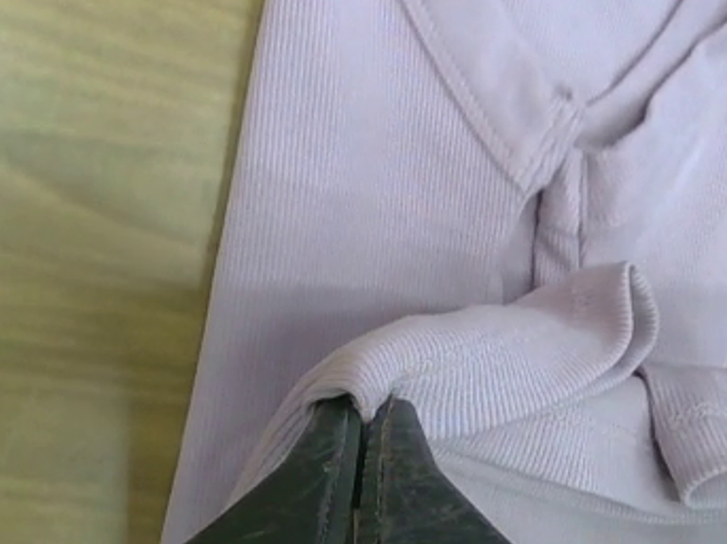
camera to the point at 39,477 distance pls
(Unit: centimetres) Answer in JSON.
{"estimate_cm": 20.8}
What is the distance between the point at 71,263 and the point at 130,7, measured point to point in centimetres? Answer in JSON.
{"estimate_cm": 6.4}
Give a pixel on the pinched cloth, and its distance along the optical axis in centimetres. Answer in JSON.
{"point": [418, 367], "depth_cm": 15.5}
